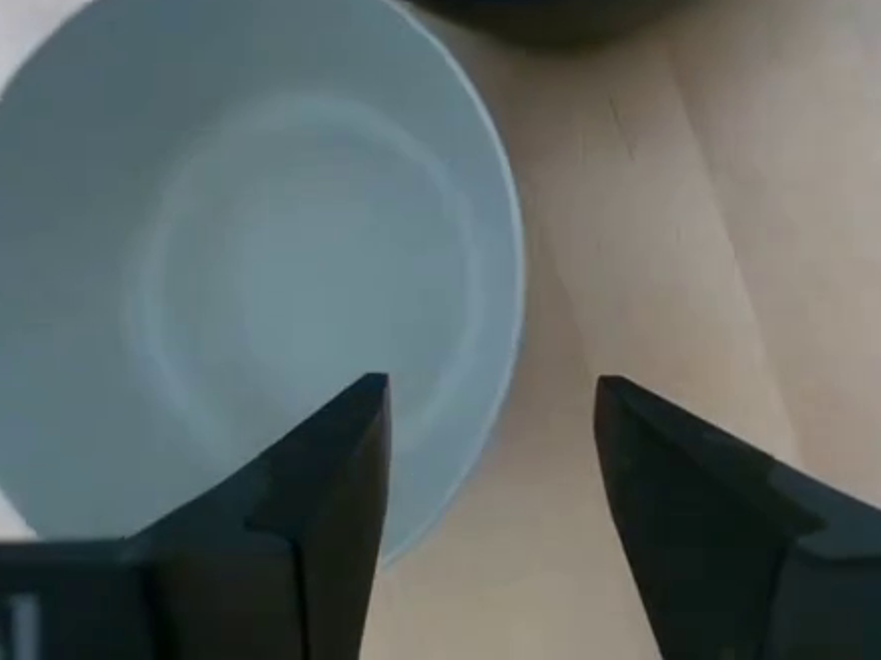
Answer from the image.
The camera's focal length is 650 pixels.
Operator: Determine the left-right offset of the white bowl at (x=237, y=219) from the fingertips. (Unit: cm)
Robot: left 7.8
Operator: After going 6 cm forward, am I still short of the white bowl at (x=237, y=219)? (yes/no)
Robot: Yes.
